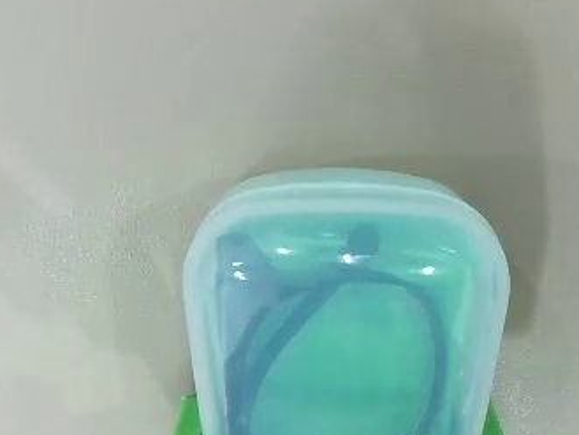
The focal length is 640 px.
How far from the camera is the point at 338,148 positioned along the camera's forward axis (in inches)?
5.14

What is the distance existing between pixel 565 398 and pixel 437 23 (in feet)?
0.326

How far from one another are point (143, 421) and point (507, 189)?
0.356 feet

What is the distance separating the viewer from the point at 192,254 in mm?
115

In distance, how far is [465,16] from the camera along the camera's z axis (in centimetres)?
11.9

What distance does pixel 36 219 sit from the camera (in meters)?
0.141

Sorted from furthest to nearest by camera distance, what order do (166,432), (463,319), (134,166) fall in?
(166,432) > (134,166) > (463,319)

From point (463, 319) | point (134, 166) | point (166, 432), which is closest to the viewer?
point (463, 319)

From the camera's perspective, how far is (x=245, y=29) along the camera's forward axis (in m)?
0.123

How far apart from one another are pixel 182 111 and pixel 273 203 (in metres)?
0.034

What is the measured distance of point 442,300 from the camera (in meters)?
0.110

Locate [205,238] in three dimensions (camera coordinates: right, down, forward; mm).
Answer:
(-15, 4, 113)

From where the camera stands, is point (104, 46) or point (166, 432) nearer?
point (104, 46)

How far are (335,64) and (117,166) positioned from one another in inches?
2.02

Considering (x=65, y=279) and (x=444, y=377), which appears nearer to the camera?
(x=444, y=377)

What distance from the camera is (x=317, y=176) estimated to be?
0.426ft

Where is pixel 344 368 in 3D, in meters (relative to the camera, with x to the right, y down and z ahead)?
(0.010, 0.028, 0.114)

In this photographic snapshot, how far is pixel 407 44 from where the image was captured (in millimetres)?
122

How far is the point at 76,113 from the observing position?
5.19 inches

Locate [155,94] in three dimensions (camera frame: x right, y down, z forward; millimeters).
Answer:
(-28, -26, 129)

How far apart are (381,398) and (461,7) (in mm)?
78

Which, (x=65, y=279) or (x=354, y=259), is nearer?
(x=354, y=259)

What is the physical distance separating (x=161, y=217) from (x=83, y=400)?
2.29 inches
